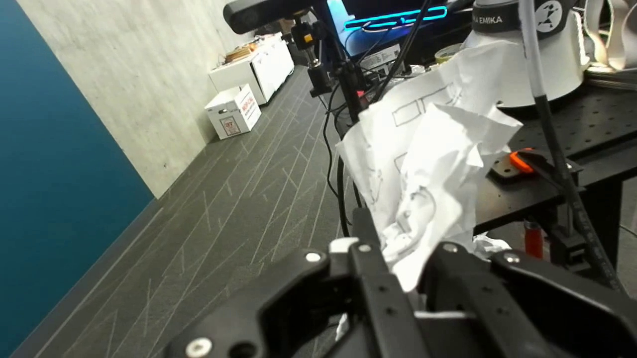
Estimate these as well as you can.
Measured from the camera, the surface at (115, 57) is 8 ft away.
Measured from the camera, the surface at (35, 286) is 6 ft away.
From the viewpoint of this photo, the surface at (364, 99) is 3 ft away.
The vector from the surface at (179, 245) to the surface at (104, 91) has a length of 4 ft.
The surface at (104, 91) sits 8 ft from the camera.
